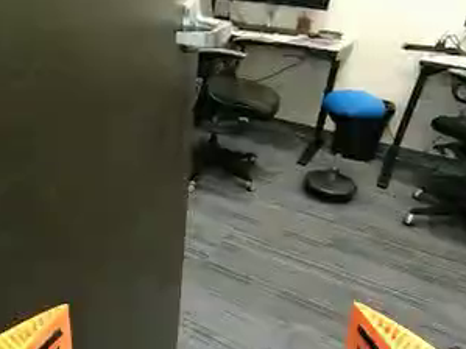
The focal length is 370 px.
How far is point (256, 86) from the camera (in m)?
2.157
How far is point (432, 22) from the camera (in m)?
2.348
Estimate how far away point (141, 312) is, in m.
0.660
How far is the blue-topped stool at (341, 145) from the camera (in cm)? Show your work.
True size ≈ 62.0 cm
Edges: (319, 198), (364, 90)
Size in pixels = √((364 - 319)² + (198 - 90)²) = 117 px
Distance = focal length × true size / size in pixels = 370 × 62.0 / 117 = 196.1 cm
